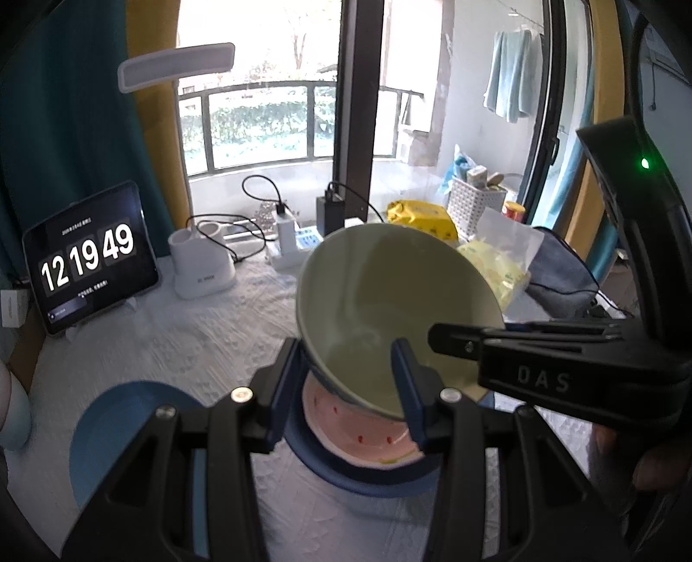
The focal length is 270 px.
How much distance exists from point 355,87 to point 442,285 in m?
0.47

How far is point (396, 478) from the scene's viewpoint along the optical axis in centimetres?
13.9

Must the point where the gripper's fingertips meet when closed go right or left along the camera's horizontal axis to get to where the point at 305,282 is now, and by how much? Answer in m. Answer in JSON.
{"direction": "left", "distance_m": 0.019}

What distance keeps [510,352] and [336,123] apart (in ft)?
1.96

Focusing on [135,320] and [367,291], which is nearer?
[367,291]

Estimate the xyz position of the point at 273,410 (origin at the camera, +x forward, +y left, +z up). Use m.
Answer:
(0.073, 0.022, -0.041)

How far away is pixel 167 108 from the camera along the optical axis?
25.6 centimetres

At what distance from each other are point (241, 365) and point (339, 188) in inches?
17.85

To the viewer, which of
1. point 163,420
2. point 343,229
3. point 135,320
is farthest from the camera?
point 135,320

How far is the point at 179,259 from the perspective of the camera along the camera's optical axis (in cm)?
34.9

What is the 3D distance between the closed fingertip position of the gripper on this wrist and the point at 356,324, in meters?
0.05

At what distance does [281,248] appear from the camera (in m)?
0.40

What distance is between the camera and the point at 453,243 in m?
0.47

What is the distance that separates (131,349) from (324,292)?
29.8cm

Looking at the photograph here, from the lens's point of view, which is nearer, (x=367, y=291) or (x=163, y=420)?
(x=163, y=420)

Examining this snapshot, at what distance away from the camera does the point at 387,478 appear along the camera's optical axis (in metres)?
0.14

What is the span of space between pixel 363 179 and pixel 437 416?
56.2 centimetres

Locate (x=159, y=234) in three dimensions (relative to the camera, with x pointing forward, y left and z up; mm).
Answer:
(366, 313, 75)

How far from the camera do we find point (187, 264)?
355 millimetres

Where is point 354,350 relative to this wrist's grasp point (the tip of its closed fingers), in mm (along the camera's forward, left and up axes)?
(34, -7, -11)

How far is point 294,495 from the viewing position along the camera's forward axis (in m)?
0.17

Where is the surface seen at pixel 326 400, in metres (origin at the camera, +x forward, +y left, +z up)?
(0.232, 0.016, -0.115)

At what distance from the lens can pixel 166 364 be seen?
25.3 centimetres

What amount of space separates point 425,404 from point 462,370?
0.259ft

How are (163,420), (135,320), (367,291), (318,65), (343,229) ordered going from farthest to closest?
(318,65) > (135,320) > (367,291) > (343,229) > (163,420)

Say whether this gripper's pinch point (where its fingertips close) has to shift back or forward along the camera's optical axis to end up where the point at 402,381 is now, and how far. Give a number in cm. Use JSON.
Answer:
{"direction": "back", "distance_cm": 3.5}

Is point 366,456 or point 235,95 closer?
point 366,456
